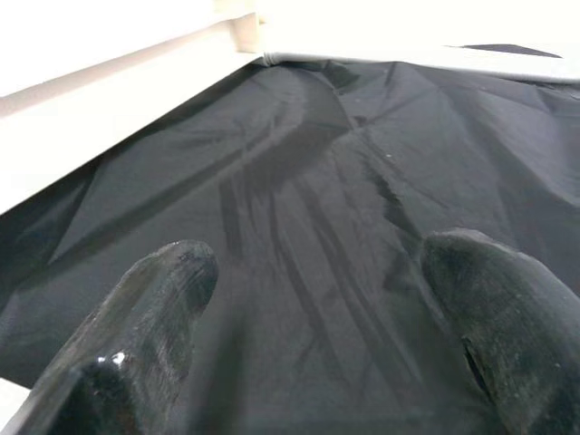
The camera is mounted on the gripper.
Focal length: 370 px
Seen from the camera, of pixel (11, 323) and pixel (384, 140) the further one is pixel (384, 140).
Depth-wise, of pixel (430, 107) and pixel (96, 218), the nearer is pixel (96, 218).
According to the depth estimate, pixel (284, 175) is twenty-three centimetres from the camera.
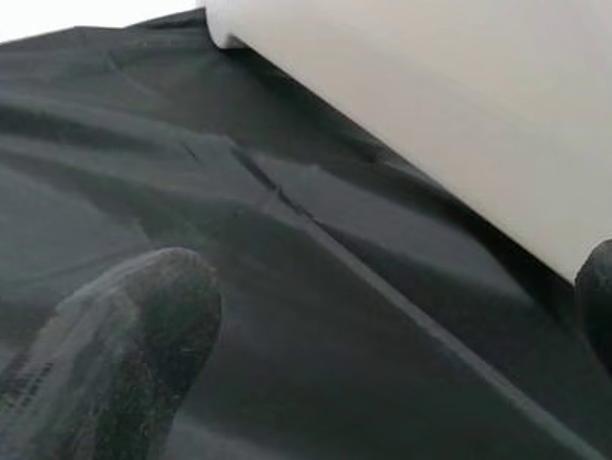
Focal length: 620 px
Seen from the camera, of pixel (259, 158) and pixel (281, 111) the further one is pixel (281, 111).
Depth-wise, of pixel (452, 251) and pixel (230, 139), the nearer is pixel (452, 251).
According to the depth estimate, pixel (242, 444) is nineteen centimetres from the camera.
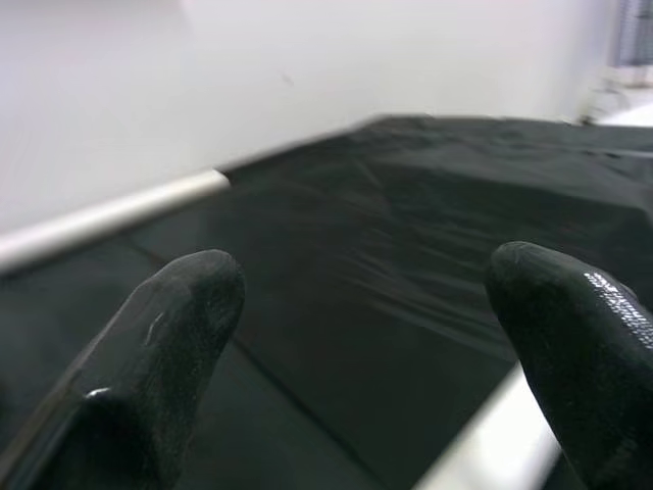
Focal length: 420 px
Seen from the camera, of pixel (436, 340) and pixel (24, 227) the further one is pixel (24, 227).
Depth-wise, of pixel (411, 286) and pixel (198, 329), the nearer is pixel (198, 329).
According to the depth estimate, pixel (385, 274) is thirty-two centimetres from the camera.
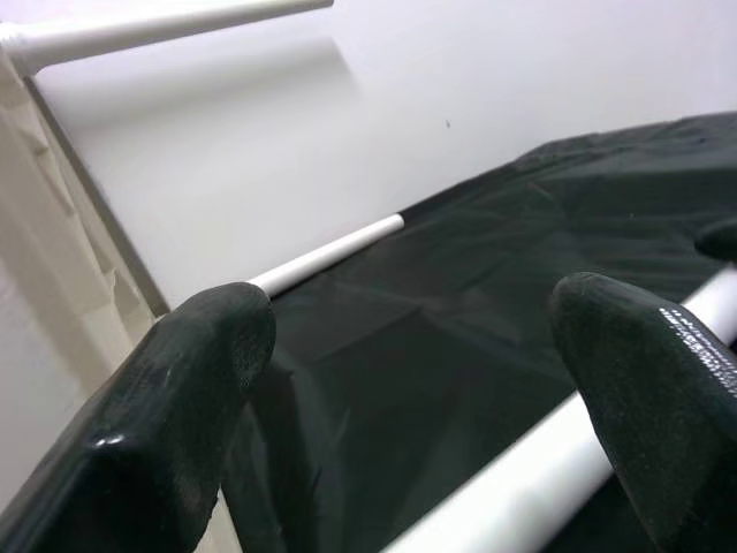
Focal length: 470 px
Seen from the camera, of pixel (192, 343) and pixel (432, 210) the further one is pixel (432, 210).
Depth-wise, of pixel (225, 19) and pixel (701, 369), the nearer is pixel (701, 369).
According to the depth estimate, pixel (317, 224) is seventy-two centimetres from the camera.
